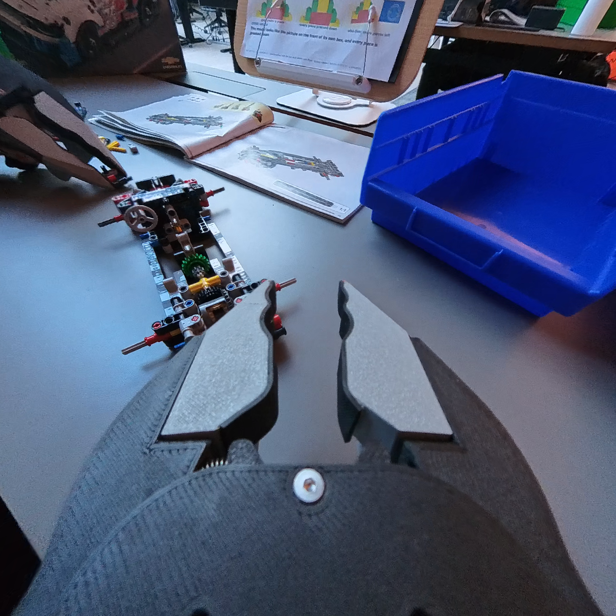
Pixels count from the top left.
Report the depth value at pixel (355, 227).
29.2 cm

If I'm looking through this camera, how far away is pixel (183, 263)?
21.2 cm

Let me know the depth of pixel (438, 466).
5.7 cm

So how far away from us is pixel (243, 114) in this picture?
43.7 cm

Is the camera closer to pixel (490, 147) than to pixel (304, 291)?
no

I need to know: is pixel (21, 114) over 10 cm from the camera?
yes

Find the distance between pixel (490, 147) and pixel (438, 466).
50.1 cm

